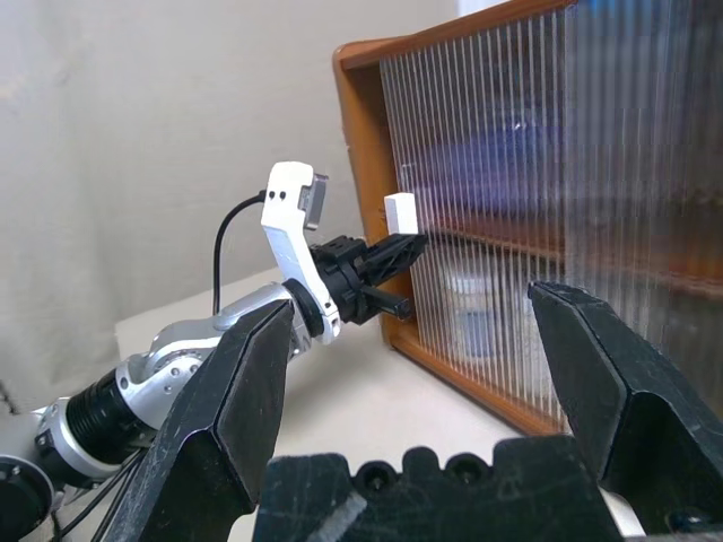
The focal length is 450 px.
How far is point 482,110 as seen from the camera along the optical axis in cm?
25.5

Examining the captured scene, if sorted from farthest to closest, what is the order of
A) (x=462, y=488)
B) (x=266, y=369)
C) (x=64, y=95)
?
(x=64, y=95) → (x=266, y=369) → (x=462, y=488)

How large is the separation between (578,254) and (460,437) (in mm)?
148

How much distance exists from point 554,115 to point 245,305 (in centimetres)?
20.7

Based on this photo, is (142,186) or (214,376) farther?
(142,186)

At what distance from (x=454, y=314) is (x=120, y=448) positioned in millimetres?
240

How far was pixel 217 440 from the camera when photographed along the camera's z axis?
0.067 metres

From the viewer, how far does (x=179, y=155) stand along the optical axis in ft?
2.212

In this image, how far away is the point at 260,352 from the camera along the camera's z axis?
88 millimetres

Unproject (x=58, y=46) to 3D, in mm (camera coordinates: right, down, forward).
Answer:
(-382, -288, 561)

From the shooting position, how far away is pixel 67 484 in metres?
0.257

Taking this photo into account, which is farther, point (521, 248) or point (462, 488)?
point (521, 248)

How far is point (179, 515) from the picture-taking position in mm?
62

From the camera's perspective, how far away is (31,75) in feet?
1.798

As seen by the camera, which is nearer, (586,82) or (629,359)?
(629,359)

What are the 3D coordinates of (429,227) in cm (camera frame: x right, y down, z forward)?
(5.4, -3.2, 32.8)

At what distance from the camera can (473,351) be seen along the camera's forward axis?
328 mm

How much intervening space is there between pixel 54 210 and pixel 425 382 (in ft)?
1.819

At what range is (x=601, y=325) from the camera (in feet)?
0.264

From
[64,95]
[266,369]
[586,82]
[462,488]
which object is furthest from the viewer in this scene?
[64,95]

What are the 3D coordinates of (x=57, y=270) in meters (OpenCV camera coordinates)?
(-0.427, -0.001, 0.625)

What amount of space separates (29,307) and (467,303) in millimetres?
619

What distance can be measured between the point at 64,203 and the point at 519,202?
61.0 centimetres
